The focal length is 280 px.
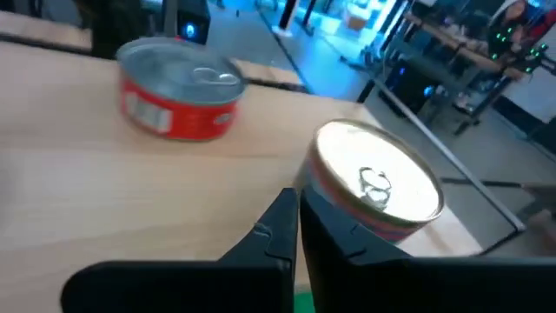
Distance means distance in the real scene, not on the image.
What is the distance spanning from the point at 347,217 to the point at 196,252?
0.087 meters

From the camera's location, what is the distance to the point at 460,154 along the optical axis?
281.6 centimetres

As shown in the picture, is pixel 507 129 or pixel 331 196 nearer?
pixel 331 196

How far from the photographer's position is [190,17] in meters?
1.817

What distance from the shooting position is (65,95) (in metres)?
0.182

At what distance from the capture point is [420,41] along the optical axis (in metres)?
3.270

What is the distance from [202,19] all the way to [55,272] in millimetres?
2033

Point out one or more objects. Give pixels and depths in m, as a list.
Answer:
- red-walled can (178, 99): 0.166 m
- gold-lidded can (374, 188): 0.154 m

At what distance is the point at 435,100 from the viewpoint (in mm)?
3071

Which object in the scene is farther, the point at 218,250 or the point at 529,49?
the point at 529,49

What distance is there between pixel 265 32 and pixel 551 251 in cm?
340.4

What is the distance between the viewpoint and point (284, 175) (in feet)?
0.659

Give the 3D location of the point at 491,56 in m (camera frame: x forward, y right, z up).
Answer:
(2.650, 2.042, 0.925)

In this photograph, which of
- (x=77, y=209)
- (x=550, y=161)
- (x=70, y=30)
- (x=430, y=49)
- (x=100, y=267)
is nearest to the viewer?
(x=100, y=267)

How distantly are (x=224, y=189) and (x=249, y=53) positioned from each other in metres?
2.855

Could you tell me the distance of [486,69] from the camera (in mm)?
2616

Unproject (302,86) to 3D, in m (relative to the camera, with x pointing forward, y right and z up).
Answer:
(0.647, 0.061, 0.156)

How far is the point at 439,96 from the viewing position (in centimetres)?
303.1
